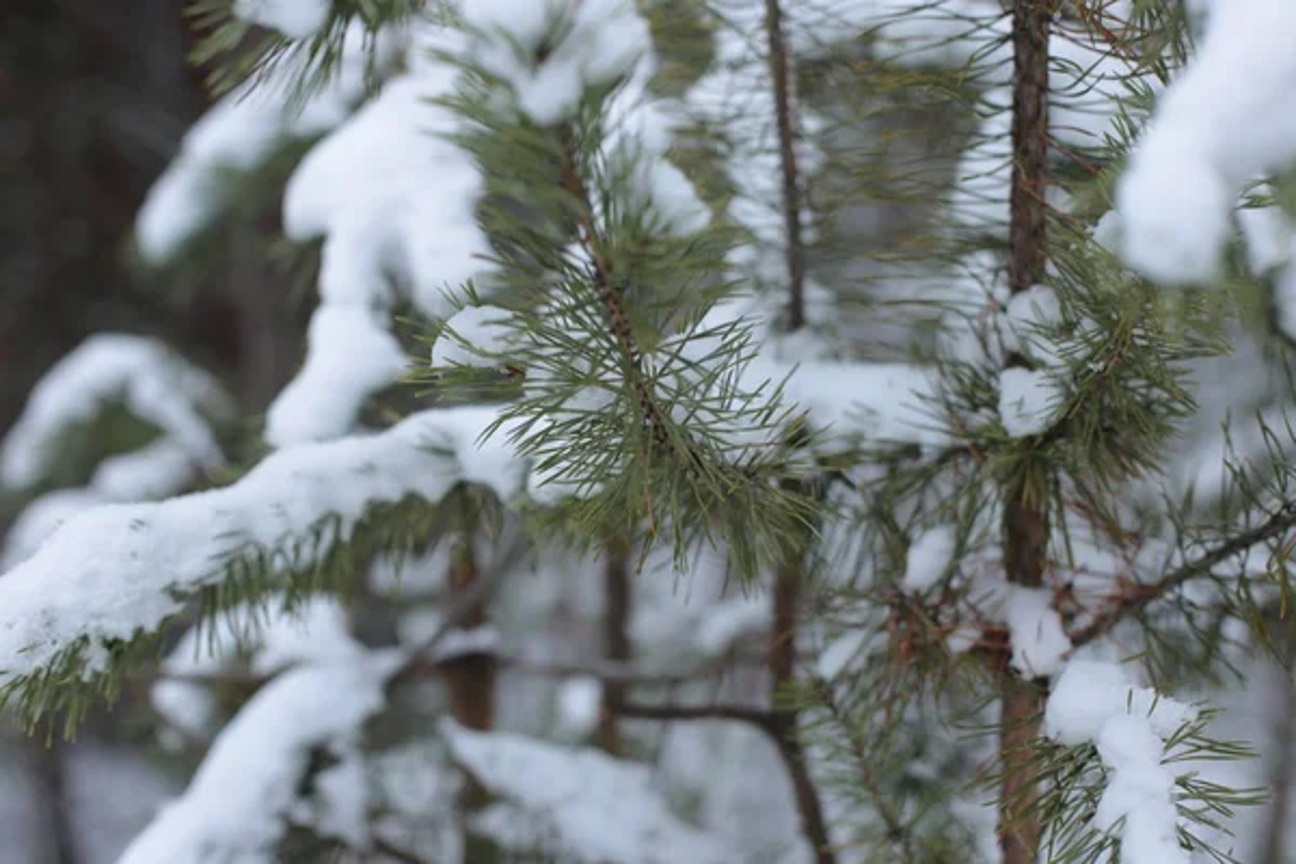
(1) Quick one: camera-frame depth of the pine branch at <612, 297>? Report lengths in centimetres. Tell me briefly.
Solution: Roughly 69.5 centimeters from the viewpoint.
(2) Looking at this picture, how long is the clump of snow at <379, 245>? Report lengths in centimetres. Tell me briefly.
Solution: 32.6 centimeters, roughly.
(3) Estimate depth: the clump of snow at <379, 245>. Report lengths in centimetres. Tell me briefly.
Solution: Roughly 115.3 centimeters.
